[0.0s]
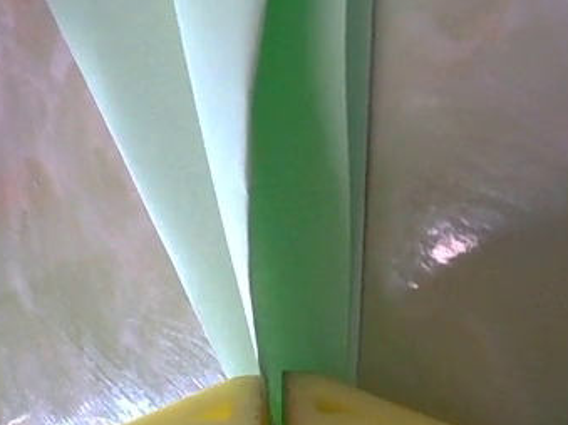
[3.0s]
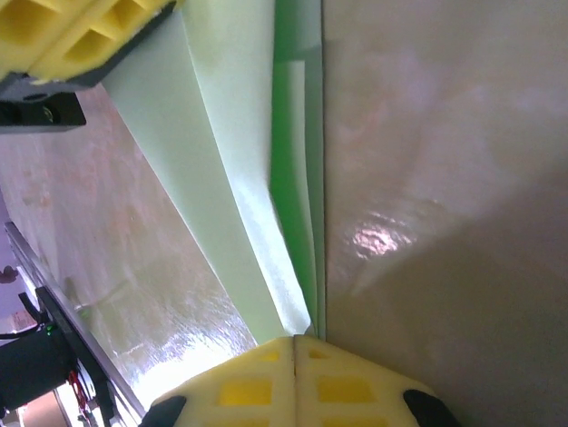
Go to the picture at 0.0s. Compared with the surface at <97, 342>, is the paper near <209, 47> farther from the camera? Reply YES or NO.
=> NO
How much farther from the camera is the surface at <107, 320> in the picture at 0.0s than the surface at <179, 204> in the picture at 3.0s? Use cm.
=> 2.6 centimeters
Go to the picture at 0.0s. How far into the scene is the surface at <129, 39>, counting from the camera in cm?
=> 11.3 centimeters
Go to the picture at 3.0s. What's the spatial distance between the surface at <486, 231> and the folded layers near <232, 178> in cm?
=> 6.2 centimeters
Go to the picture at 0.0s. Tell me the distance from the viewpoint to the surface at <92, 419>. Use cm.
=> 16.8 centimeters
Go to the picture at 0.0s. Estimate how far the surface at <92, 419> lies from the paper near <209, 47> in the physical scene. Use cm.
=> 11.3 centimeters
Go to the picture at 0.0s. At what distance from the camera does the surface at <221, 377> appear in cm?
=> 11.7 centimeters
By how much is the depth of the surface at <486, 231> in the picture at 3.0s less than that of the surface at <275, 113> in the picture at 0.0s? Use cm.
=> 3.4 centimeters
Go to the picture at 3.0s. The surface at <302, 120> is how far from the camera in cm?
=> 7.2 centimeters
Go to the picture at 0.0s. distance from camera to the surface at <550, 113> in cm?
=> 6.3 centimeters
